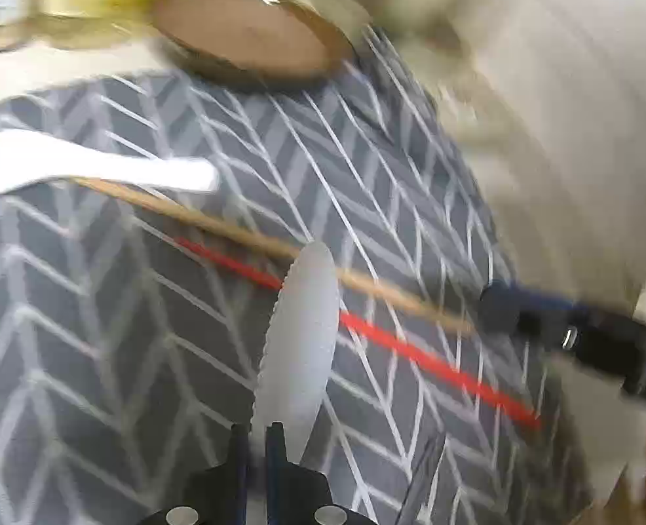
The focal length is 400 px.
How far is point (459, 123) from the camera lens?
294 millimetres

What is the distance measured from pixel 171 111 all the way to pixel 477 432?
0.246 metres

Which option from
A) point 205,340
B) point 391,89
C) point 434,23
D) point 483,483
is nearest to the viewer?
point 205,340

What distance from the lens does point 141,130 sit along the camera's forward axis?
19.4 cm

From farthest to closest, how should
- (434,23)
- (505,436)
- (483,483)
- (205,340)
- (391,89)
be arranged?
(434,23)
(391,89)
(505,436)
(483,483)
(205,340)

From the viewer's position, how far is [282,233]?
0.199 meters

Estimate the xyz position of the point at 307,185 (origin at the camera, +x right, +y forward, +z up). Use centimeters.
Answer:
(-0.8, 22.4, 4.3)

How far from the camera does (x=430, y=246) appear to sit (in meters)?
0.244

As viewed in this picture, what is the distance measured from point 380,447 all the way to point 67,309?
0.147m

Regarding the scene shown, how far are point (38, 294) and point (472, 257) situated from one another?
0.813ft

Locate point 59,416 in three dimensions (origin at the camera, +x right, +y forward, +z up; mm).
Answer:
(-94, 115, -53)

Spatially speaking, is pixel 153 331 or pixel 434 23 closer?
pixel 153 331

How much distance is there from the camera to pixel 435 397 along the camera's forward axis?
193 millimetres

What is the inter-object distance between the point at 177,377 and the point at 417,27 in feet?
0.776

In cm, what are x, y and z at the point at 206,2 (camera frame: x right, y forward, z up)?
(-7.6, 25.0, 20.0)

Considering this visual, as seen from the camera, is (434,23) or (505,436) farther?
(434,23)

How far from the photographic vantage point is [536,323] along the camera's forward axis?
14.6 cm

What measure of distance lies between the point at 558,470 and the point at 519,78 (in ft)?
1.115

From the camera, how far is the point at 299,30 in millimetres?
281

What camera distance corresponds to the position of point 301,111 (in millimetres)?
257

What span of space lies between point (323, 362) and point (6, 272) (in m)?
0.139

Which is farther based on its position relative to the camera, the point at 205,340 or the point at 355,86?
the point at 355,86

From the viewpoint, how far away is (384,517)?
15.1cm
